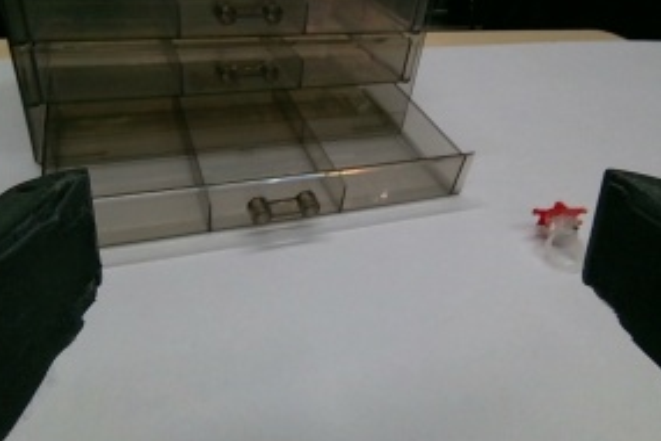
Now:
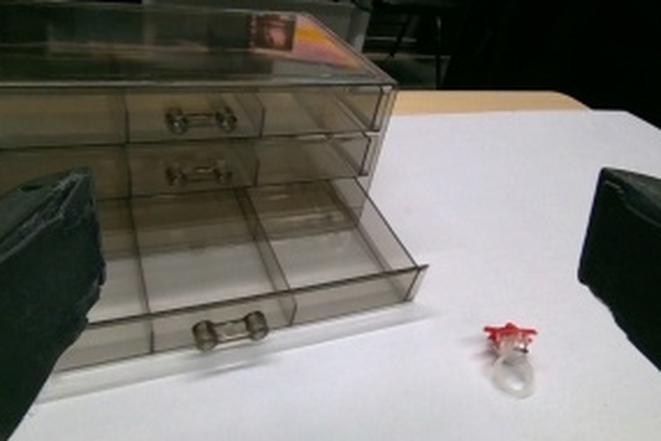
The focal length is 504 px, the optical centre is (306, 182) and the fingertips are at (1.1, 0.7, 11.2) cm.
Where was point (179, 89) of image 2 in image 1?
out of view
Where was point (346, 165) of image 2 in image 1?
[387, 71]
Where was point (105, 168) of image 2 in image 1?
[158, 64]
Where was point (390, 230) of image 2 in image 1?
[432, 124]
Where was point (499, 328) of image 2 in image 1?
[548, 210]
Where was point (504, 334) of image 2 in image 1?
[554, 214]
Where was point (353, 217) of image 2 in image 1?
[396, 124]
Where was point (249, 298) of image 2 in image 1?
[299, 174]
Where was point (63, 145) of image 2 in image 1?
[121, 37]
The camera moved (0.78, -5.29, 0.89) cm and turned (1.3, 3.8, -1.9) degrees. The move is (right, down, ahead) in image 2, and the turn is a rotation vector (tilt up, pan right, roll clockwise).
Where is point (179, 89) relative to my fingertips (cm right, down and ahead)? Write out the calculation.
Same point in image 1: out of view, so can't triangulate
Estimated depth ≈ 24.7 cm
Right of the camera = (x − centre x) × depth ÷ focal length = (179 − 306) × 24.7 ÷ 504 = -6.2 cm
Down from the camera = (y − centre y) × depth ÷ focal length = (89 − 182) × 24.7 ÷ 504 = -4.6 cm
From the fingertips = (right, down, depth) − fingertips = (-6.2, -4.6, 24.7) − (1.1, 0.7, 11.2) = (-7.3, -5.3, 13.5) cm
Between the fingers? no
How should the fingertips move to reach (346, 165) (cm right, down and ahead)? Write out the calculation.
Same point in image 1: (387, 71)
Lens distortion: small
Without the rotation = (387, 71) rotated by (-1.3, -3.8, 1.9) degrees = (356, 86)
Disparity in y = 86 − 165 = -79 px
Pixels from centre = 86 − 182 = -96 px
Depth = (focal length × move down − pixels from centre × move ahead) ÷ disparity = (504 × (-5.29) − (-96) × 0.89) ÷ (-79) = (-2666.16 − (-85.44)) ÷ (-79) = -2580.72 ÷ (-79) = 32.7 cm
Right of the camera = (x − centre x) × depth ÷ focal length = (346 − 306) × 32.7 ÷ 504 = 2.6 cm
Down from the camera = (y − centre y) × depth ÷ focal length = (165 − 182) × 32.7 ÷ 504 = -1.1 cm
From the fingertips = (right, down, depth) − fingertips = (2.6, -1.1, 32.7) − (1.1, 0.7, 11.2) = (1.5, -1.8, 21.5) cm
Between the fingers? no
